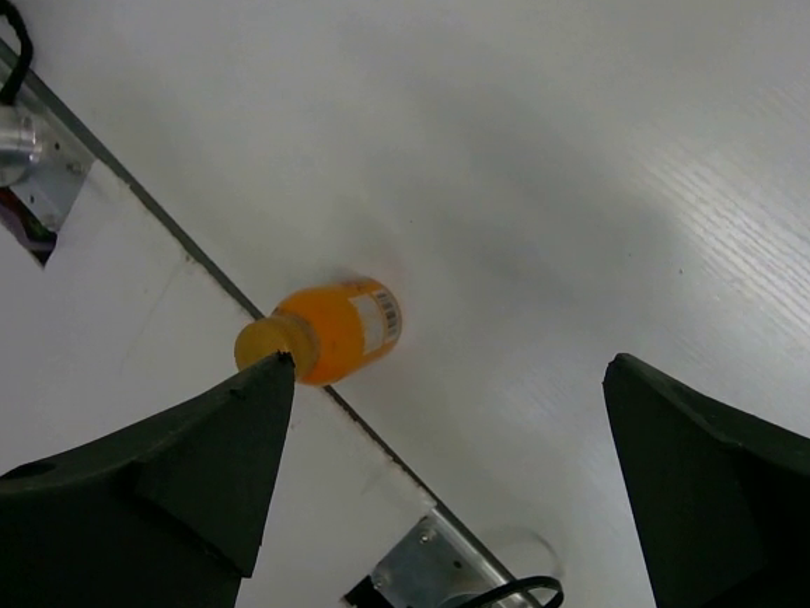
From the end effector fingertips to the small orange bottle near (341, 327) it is 19.5 centimetres.
